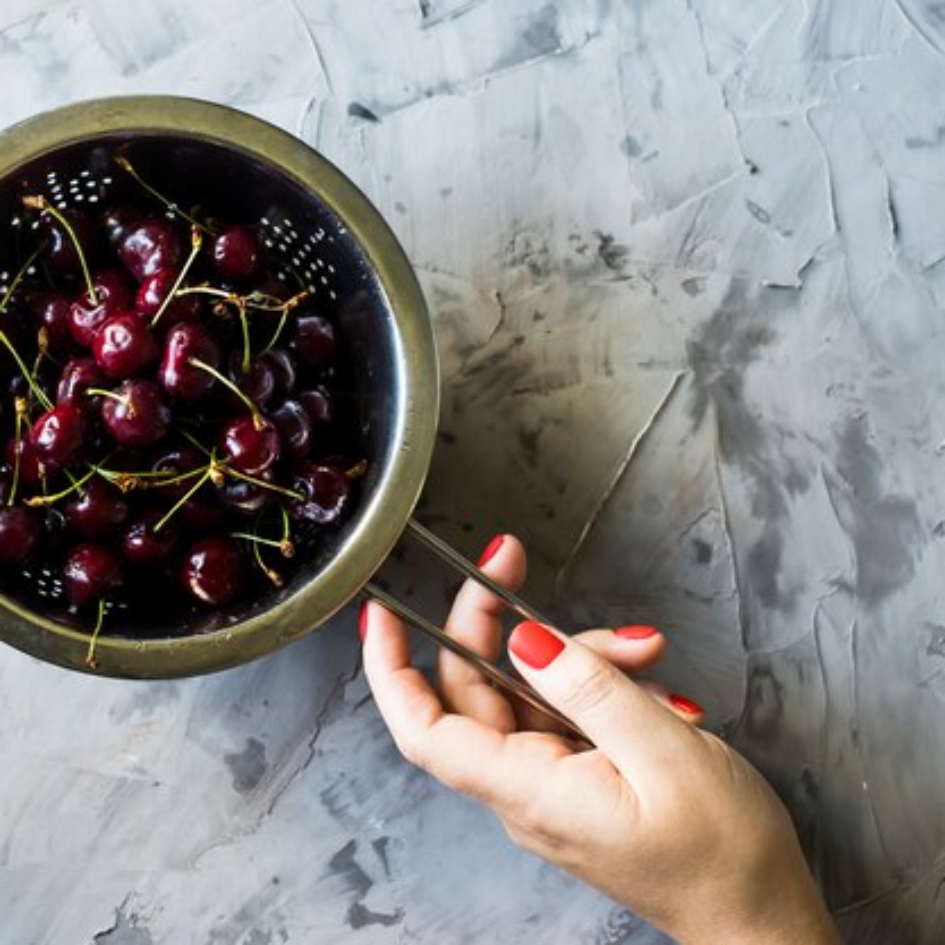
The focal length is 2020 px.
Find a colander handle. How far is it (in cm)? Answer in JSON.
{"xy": [456, 644], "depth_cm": 70.9}
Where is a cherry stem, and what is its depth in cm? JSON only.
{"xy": [71, 234], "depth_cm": 68.9}
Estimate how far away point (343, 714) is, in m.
0.767
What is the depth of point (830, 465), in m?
0.786
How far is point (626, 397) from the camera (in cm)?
77.9
